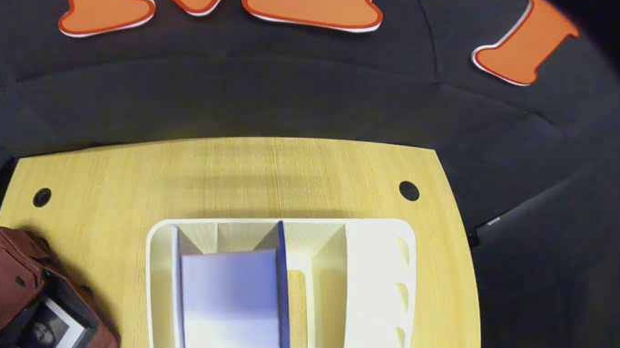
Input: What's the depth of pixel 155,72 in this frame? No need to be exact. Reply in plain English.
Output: Roughly 0.38m from the viewpoint.
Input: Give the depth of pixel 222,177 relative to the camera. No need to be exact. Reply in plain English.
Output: Roughly 0.59m from the viewpoint.
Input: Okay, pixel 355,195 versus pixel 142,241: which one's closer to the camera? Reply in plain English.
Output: Pixel 142,241 sits closer.
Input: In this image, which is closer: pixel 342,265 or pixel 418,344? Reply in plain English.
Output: Should be pixel 342,265.
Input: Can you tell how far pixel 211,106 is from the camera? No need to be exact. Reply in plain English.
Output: Estimated at 0.51m.
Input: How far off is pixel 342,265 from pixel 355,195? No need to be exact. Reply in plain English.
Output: About 0.28m.
